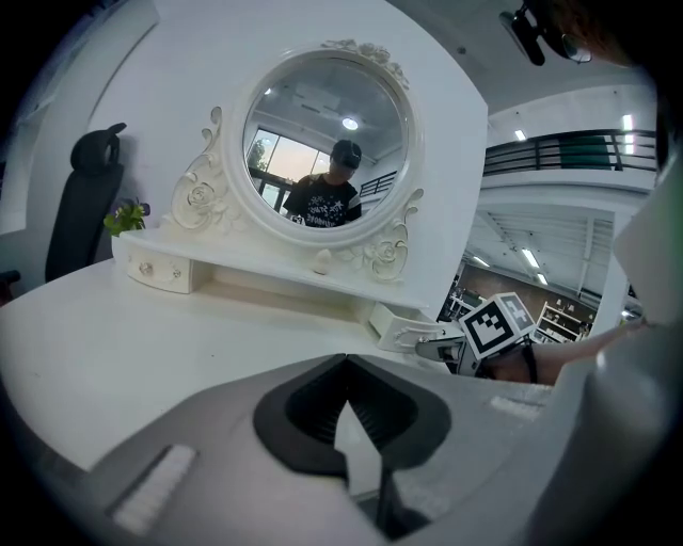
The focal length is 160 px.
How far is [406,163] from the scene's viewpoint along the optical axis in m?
0.406

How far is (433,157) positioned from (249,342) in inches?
28.89

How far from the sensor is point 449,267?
61.5 cm

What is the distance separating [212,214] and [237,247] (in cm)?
9.9

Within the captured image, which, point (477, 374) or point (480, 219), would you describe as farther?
point (480, 219)

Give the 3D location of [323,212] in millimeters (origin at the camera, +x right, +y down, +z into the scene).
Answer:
(-49, -160, 403)

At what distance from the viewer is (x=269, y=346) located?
0.224 meters

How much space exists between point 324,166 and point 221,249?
0.331 metres

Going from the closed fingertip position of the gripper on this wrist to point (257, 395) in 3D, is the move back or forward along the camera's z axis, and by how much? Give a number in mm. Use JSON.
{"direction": "back", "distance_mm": 55}

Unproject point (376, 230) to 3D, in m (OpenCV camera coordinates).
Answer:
(0.091, -0.118, 0.425)

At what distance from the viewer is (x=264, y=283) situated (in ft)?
1.233

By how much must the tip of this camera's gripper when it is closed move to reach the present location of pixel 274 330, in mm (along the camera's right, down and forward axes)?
(-128, 46, 155)

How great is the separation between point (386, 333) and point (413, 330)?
55mm

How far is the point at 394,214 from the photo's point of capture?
16.80 inches

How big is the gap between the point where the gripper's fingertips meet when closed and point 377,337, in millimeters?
272

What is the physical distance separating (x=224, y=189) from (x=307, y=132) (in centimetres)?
25.8

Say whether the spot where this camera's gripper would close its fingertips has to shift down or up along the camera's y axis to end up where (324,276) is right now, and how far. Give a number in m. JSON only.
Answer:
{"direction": "up", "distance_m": 0.047}

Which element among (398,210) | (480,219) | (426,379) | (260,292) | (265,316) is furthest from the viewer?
(480,219)

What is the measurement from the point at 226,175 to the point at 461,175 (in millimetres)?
800

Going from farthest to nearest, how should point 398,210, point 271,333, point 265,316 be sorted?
point 398,210
point 265,316
point 271,333

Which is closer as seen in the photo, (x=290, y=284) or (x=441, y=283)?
(x=290, y=284)

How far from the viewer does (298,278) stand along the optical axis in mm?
314

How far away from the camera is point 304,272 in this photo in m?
0.347

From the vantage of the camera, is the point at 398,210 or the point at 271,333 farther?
the point at 398,210

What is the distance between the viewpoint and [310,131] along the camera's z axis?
0.342 m

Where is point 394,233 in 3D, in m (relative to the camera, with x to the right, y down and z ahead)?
(0.151, -0.120, 0.451)

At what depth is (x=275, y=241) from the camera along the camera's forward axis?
357 mm
